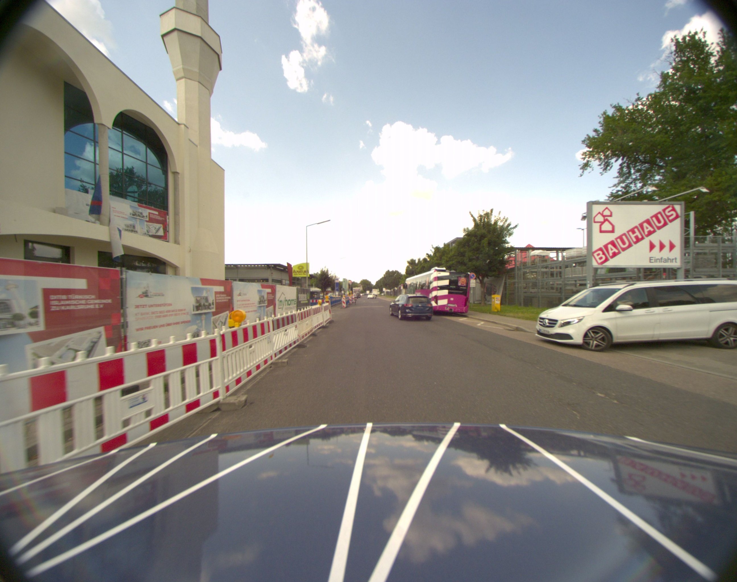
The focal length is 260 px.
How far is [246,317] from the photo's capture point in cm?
838

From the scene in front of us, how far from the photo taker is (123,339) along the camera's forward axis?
4081mm

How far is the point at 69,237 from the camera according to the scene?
9698 millimetres

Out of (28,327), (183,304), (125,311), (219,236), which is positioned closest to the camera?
(28,327)

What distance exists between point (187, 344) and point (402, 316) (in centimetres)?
981

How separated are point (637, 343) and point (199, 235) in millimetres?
22494

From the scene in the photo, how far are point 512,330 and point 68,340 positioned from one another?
1404cm

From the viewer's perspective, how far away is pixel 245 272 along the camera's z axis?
3025 centimetres

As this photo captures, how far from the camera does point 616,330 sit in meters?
7.07

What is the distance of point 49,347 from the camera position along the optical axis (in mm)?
3095

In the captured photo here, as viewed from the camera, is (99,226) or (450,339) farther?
(99,226)

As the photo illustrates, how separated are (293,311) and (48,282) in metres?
10.4

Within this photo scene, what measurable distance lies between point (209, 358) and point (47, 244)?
13.1m

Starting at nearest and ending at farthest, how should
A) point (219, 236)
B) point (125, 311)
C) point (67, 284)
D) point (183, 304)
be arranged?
1. point (67, 284)
2. point (125, 311)
3. point (183, 304)
4. point (219, 236)

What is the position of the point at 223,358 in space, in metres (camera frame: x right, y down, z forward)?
(-2.15, 0.95, 3.81)

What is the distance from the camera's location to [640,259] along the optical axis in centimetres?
1151

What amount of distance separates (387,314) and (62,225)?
16.4 m

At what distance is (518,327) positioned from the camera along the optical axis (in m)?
12.3

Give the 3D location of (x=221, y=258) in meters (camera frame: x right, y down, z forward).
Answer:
(-11.13, -2.68, 19.42)

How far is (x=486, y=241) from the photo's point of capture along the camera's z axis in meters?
23.6

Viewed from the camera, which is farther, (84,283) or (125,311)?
(125,311)

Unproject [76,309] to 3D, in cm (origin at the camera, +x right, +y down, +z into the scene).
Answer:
(-386, 20, 340)
